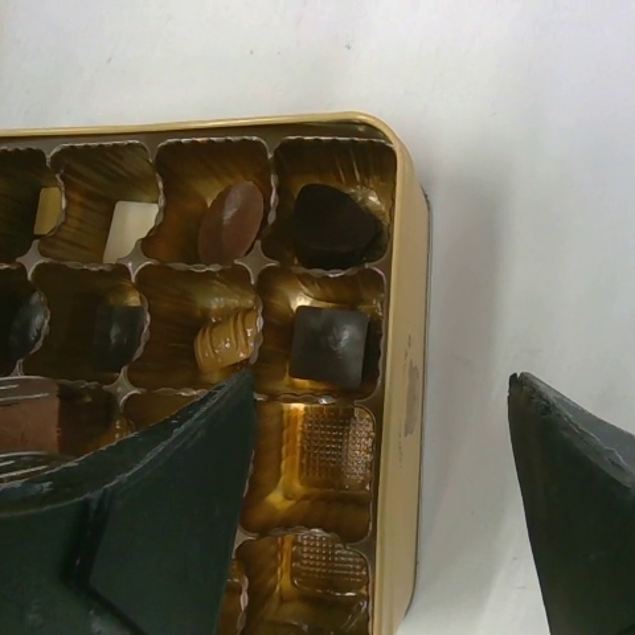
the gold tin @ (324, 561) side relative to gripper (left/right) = left
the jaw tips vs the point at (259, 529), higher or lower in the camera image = higher
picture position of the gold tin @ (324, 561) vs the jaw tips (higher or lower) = lower
